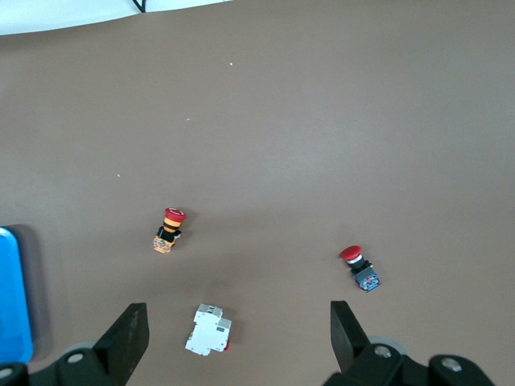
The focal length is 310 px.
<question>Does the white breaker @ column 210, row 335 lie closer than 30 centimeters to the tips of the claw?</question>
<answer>no</answer>
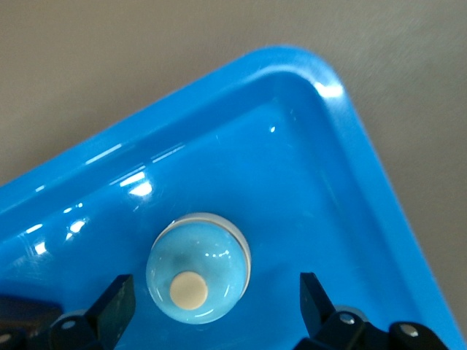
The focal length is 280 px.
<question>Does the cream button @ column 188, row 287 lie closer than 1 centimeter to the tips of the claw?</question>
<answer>no</answer>
